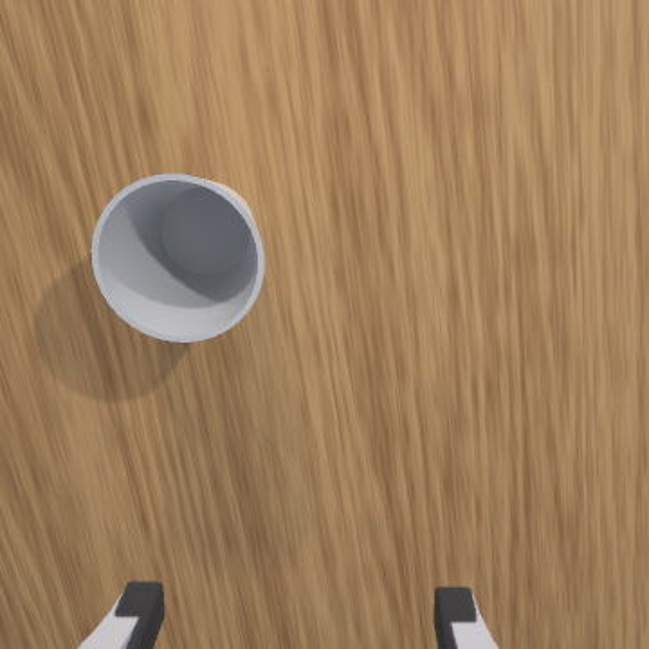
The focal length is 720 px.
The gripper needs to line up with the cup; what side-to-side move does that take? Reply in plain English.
For the fingers to line up with the cup, the hand should shift 9.0 centimetres left.
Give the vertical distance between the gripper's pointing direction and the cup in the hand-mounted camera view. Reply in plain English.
Relative to where the jaws point in the wrist view, the cup is 1.5 centimetres up.
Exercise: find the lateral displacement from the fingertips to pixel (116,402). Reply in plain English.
The side offset from the fingertips to pixel (116,402) works out to 13.7 centimetres left.
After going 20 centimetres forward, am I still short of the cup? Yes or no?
Yes.
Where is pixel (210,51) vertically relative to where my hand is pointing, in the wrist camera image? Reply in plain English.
To bring the jaws onto pixel (210,51) vertically in the wrist view, the gripper should travel 12.8 centimetres up.
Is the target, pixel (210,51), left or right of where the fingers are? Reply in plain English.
From the hand's current position, pixel (210,51) is to the left.
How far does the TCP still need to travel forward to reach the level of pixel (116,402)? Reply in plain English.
The fingertips would come level with pixel (116,402) after a forward move of 28.7 centimetres.
